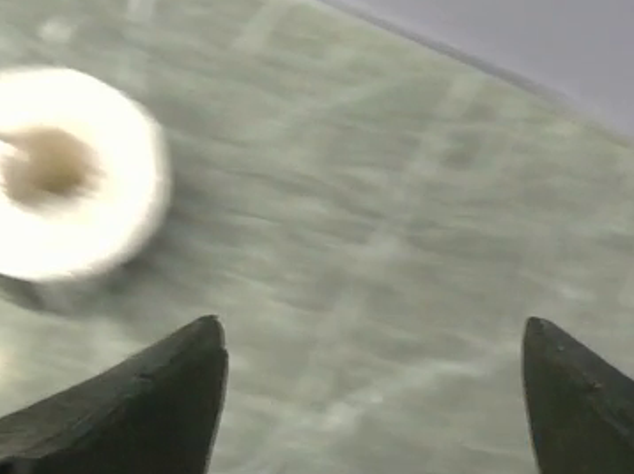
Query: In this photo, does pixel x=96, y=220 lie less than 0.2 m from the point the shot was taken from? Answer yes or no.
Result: No
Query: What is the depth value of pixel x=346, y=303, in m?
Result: 0.457 m
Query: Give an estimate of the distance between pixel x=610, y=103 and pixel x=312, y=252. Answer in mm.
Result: 269 mm
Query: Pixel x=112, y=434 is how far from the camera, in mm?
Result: 97 mm
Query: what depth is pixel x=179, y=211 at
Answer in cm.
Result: 43.9 cm
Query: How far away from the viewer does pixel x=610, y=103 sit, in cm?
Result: 52.8 cm
